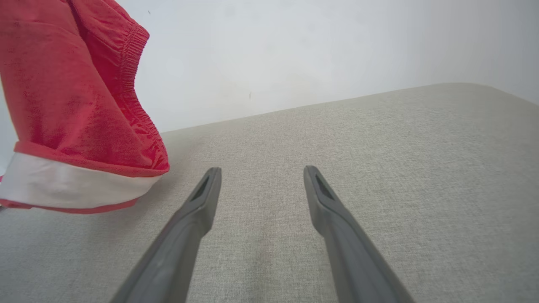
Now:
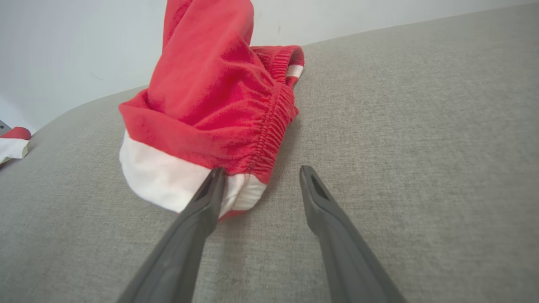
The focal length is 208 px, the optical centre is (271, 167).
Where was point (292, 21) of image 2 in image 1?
[259, 91]
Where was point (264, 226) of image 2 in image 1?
[230, 237]
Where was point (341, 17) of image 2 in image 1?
[295, 90]
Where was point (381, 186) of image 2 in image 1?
[295, 211]
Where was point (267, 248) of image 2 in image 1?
[231, 248]
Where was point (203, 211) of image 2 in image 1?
on the gripper
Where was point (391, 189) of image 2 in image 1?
[300, 212]
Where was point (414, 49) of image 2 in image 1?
[331, 125]
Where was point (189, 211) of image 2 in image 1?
on the gripper
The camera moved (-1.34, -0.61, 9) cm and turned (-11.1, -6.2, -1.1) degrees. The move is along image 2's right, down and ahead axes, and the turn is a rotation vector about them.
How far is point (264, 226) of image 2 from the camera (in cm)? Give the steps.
Same point in image 1: (230, 237)
Lens distortion: small
Corrected for the turn = (230, 237) rotated by (11.1, 6.2, 1.1) degrees = (253, 193)
Shift in y = 193 - 226 = -33 px
Pixels from centre = 193 - 167 = 26 px
Depth = (focal length * move down - pixels from centre * move ahead) / shift = (208 * (-0.61) - 26 * 9) / (-33) = (-126.88 - 234) / (-33) = -360.88 / (-33) = 10.9 cm
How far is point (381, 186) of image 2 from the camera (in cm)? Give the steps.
Same point in image 1: (295, 211)
Lens distortion: small
Corrected for the turn = (295, 211) rotated by (11.1, 6.2, 1.1) degrees = (317, 171)
Shift in x = 317 - 381 = -64 px
Pixels from centre = 317 - 271 = 46 px
Depth = (focal length * move right - pixels from centre * move ahead) / shift = (208 * (-1.34) - 46 * 9) / (-64) = (-278.72 - 414) / (-64) = -692.72 / (-64) = 10.8 cm
